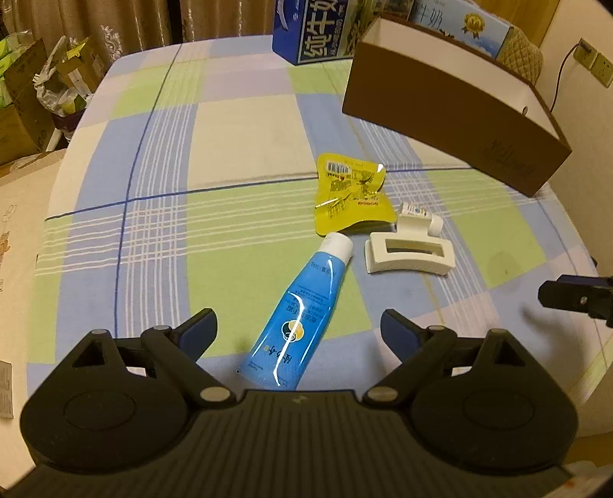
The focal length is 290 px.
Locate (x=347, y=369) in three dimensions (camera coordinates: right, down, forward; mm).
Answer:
(38, 101, 211)

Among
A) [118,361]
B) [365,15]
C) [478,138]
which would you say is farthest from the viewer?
[365,15]

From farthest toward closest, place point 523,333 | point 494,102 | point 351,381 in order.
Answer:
1. point 494,102
2. point 523,333
3. point 351,381

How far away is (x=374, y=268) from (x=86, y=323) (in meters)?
0.269

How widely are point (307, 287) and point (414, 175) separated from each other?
0.213m

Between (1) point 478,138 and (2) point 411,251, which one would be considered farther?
(1) point 478,138

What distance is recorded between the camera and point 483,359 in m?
0.066

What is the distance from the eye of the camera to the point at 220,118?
0.350 metres

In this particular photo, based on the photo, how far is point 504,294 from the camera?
0.841ft

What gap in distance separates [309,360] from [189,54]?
579 millimetres

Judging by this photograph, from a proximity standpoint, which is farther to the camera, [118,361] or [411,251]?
[411,251]

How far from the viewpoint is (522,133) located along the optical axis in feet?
0.904

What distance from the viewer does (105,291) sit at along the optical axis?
22.0 centimetres

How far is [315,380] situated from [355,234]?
0.472 ft

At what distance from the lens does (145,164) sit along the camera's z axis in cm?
30.0

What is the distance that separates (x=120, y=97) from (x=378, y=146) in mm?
426

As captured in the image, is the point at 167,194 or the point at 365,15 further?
the point at 365,15

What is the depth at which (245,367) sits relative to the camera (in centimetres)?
20.3

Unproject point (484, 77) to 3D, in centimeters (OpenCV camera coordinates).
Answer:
(37.0, -33.4, 41.2)

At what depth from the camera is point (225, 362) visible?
20.5cm

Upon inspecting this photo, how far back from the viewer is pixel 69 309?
20.3 centimetres

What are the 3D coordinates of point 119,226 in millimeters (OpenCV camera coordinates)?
(-188, -17, 255)

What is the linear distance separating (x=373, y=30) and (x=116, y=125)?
44.4cm
